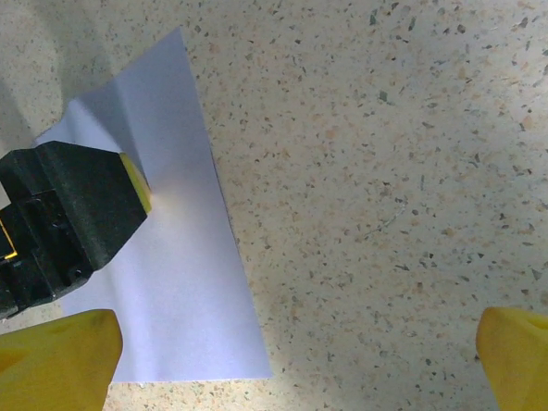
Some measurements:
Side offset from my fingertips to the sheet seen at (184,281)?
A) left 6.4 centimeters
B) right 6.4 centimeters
A) left 6.4 centimeters
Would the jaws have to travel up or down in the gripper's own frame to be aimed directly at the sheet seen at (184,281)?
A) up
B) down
B) down
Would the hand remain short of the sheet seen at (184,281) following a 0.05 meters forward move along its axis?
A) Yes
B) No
A) Yes
